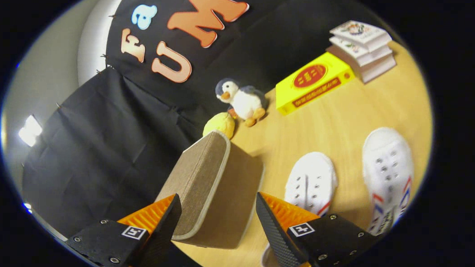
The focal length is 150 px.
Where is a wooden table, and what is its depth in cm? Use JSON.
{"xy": [343, 116], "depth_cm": 22.3}
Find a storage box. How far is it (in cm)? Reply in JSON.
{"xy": [212, 184], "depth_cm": 24.9}
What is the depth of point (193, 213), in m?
0.201
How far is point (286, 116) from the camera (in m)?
0.408
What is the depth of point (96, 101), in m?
0.932
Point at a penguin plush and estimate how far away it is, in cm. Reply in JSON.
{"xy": [241, 98], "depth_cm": 52.3}
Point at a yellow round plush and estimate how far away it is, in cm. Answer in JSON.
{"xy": [220, 124], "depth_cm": 60.3}
